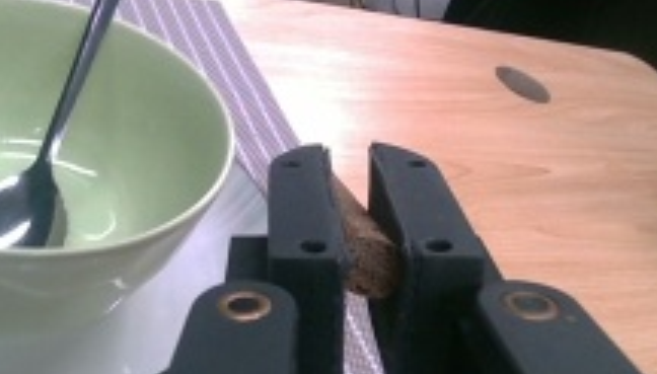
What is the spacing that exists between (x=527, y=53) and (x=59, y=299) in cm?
51.9

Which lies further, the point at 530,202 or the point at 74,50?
the point at 530,202

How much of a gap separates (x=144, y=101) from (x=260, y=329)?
0.186m

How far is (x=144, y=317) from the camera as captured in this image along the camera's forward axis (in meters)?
0.224

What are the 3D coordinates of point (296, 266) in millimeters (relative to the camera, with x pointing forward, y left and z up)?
(75, 4, -9)

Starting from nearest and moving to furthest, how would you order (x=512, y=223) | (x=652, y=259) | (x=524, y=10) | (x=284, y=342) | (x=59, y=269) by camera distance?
(x=284, y=342) < (x=59, y=269) < (x=512, y=223) < (x=652, y=259) < (x=524, y=10)

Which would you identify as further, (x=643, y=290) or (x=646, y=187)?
(x=646, y=187)

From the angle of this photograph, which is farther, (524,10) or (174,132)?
(524,10)

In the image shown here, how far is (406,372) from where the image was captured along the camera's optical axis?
3.20 inches

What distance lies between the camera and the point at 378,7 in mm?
2096

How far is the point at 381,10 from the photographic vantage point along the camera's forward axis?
2105 mm

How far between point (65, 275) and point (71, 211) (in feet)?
0.268

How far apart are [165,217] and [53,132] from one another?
0.047m

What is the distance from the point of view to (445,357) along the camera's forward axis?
8.1 cm

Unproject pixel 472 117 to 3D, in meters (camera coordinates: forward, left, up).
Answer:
(0.458, -0.097, 0.048)

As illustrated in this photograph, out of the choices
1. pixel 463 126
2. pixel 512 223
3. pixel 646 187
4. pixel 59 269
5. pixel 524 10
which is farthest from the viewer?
pixel 524 10

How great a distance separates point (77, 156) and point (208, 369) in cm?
19.9

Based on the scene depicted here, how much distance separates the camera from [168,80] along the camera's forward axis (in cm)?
23.0

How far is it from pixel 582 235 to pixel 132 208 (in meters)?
0.271

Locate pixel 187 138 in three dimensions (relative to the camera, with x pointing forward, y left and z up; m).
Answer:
(0.225, 0.049, 0.017)

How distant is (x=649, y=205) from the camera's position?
0.461 meters

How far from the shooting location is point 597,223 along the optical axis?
16.33 inches

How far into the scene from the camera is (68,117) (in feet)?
0.715
